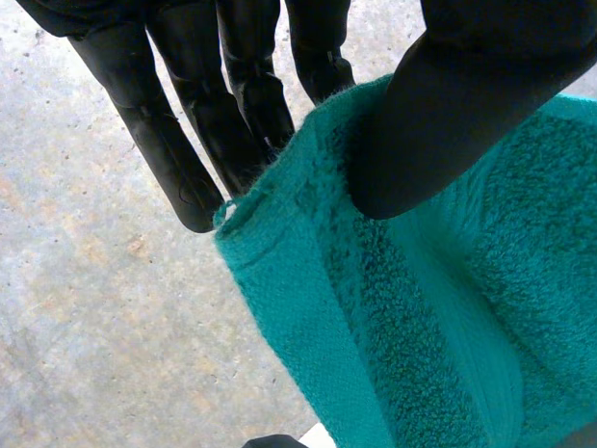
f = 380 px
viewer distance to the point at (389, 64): 73.4 centimeters
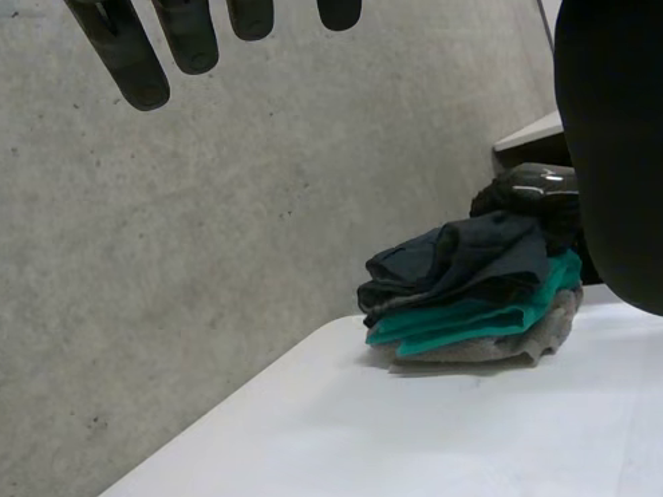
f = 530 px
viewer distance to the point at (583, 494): 35.3 centimeters
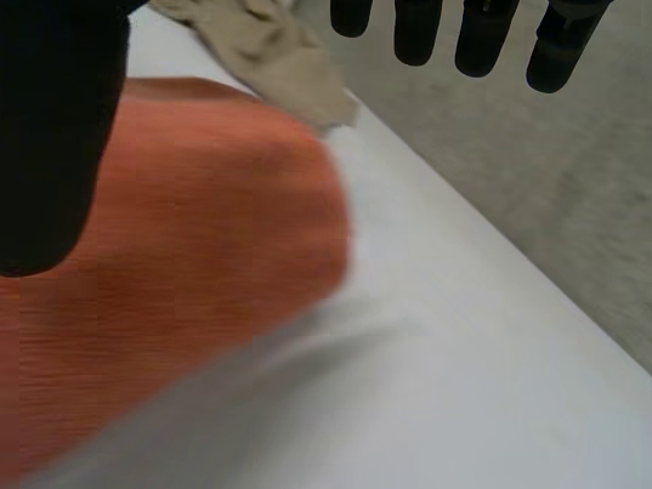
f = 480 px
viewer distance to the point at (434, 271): 42.7 centimeters
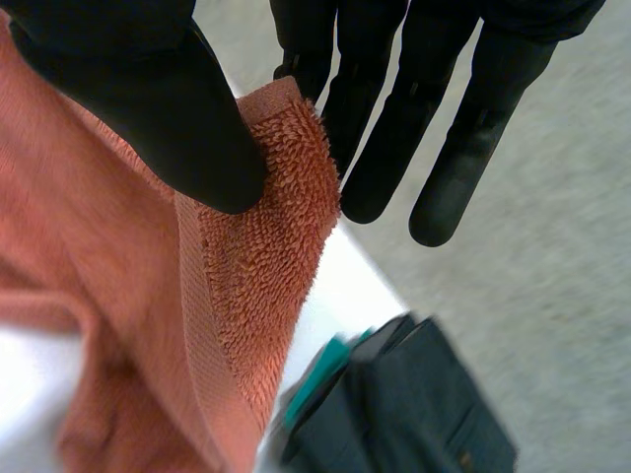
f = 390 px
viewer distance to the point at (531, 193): 61.7 centimeters
